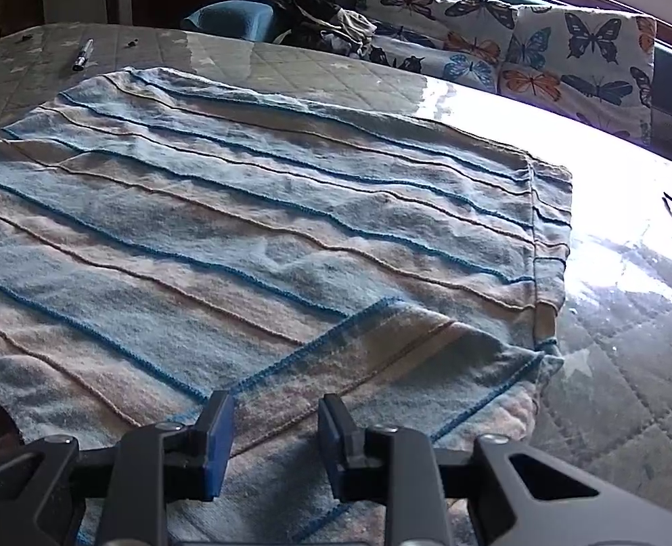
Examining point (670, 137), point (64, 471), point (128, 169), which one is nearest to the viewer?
point (64, 471)

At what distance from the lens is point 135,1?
92.48 inches

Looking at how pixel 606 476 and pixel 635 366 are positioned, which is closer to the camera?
pixel 606 476

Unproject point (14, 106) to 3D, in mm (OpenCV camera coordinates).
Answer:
(-301, -163, 388)

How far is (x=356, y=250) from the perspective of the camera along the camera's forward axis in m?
0.250

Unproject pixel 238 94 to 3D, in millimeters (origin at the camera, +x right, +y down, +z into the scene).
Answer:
(-80, -152, 403)

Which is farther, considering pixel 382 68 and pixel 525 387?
pixel 382 68

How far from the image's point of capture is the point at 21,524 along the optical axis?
5.2 cm

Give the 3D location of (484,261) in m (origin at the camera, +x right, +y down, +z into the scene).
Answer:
(0.079, -0.006, 0.258)

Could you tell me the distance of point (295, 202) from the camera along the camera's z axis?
284 mm

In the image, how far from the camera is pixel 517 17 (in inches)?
61.74

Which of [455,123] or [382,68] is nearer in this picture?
[455,123]

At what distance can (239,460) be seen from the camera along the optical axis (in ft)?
0.512

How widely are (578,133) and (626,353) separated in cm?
33.0

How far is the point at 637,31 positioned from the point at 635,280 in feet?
5.632

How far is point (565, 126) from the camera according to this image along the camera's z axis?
48.5 centimetres

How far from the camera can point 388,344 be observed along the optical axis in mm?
195

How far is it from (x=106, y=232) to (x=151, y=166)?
0.234 ft

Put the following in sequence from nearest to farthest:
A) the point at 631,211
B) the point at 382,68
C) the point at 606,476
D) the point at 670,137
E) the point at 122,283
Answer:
the point at 606,476 < the point at 122,283 < the point at 631,211 < the point at 382,68 < the point at 670,137

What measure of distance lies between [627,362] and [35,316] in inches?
11.18

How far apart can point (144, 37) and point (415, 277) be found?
0.563m

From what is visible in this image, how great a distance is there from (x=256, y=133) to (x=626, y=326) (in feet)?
0.940

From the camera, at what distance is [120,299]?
20.8cm
